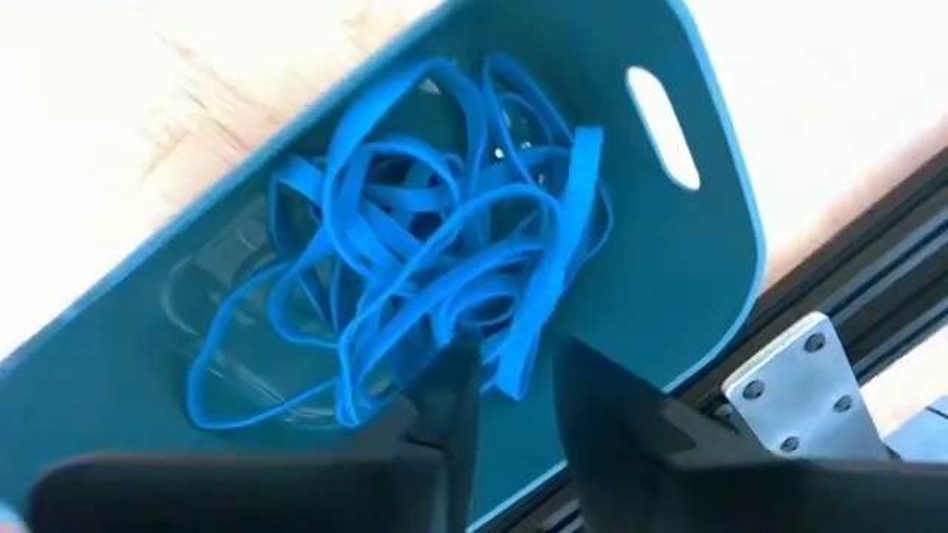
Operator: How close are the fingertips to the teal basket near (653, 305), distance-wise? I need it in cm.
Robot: I'd put it at 4.9 cm.
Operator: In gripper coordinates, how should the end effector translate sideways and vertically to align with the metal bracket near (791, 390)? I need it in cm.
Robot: Shift 12.5 cm right and 6.4 cm down.
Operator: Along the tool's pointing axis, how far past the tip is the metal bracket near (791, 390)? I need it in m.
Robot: Estimated 0.076 m.
